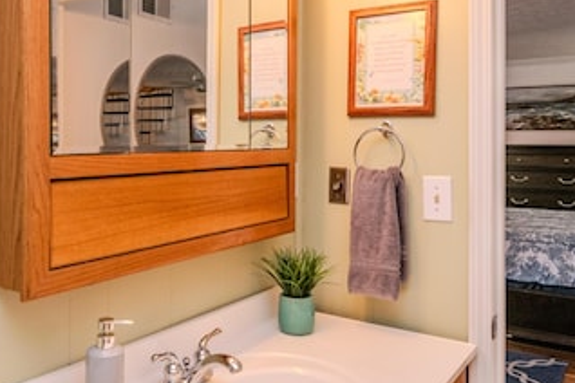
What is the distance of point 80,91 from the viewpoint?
106 cm

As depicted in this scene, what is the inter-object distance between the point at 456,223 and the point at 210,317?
0.70m

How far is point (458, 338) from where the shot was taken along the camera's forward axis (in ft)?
5.49

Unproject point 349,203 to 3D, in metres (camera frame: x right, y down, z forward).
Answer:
(0.18, 0.03, 1.80)

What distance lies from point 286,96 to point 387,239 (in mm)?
478

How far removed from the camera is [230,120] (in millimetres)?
1504

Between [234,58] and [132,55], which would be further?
[234,58]

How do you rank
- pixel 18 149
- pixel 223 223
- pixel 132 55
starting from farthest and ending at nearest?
pixel 223 223
pixel 132 55
pixel 18 149

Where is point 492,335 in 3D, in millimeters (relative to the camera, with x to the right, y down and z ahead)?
(532, 377, 1678)

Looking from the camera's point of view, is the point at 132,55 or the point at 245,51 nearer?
the point at 132,55

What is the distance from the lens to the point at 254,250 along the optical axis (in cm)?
172

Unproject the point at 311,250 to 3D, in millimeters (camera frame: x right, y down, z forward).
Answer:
(68, 179, 1878)

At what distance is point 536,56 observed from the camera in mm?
6449

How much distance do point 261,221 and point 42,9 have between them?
2.65 ft

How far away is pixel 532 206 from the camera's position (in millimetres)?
6317

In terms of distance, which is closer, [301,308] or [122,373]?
[122,373]

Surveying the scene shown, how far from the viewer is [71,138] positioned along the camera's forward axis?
3.40ft

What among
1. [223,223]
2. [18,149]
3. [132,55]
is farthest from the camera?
[223,223]

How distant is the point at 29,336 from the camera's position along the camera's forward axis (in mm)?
1058

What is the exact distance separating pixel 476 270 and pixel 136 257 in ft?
3.02

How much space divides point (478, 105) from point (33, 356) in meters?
1.22

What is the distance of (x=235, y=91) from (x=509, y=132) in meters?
5.67

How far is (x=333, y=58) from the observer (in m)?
1.80
